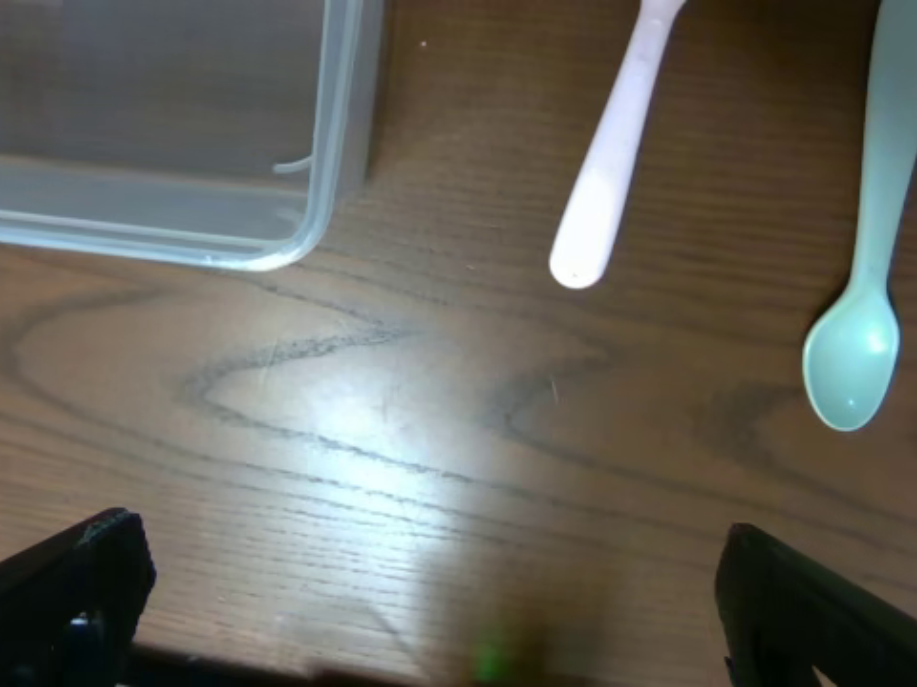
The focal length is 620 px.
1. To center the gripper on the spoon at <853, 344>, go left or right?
right
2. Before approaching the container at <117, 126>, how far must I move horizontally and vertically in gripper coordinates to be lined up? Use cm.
left by 12.6 cm / up by 4.6 cm
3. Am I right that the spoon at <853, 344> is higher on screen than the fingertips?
yes
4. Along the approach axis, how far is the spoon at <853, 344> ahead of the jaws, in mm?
141 mm
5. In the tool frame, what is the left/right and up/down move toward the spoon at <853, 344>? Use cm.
right by 16.2 cm / down by 2.7 cm
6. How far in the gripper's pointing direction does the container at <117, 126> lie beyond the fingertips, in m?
0.191 m
